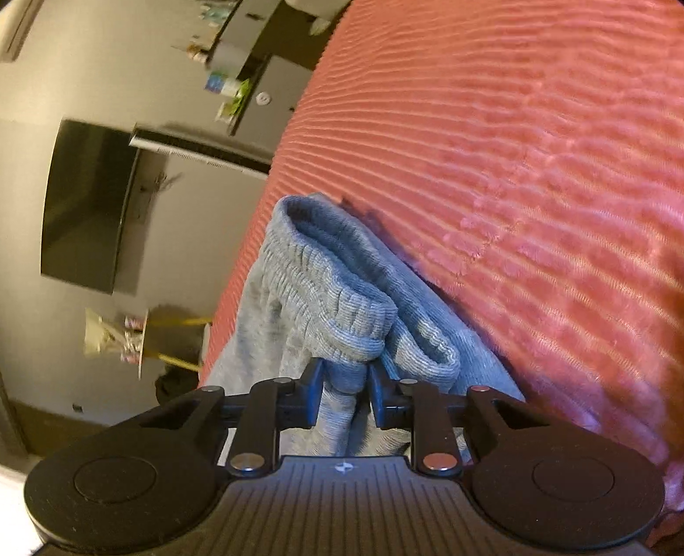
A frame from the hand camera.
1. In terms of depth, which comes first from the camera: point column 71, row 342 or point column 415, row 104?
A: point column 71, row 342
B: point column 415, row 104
B
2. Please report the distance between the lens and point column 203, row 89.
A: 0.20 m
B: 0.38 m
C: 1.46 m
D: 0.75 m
C
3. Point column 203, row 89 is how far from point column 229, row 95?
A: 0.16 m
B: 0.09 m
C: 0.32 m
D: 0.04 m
A
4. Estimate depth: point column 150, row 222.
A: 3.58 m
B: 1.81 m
B
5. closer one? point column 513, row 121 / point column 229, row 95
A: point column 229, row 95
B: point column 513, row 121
B
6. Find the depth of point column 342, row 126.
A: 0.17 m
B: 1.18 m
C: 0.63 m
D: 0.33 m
D
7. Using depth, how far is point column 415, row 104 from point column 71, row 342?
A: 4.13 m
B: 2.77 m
B
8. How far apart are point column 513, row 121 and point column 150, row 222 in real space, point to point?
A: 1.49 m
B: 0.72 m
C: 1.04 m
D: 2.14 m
D
